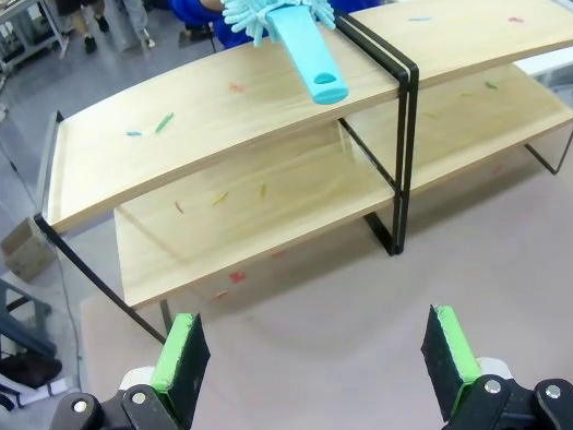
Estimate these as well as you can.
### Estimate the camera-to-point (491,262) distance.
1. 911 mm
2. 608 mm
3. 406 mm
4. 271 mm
2

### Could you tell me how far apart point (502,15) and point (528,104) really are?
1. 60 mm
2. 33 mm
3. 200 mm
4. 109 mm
3

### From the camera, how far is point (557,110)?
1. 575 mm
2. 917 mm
1

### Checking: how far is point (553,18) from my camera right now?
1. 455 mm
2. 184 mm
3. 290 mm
1

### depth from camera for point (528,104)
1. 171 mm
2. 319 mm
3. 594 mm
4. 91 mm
3

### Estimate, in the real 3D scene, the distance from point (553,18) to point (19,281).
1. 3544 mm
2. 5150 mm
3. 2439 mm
3

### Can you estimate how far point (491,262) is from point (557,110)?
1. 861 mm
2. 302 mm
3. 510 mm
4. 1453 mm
2

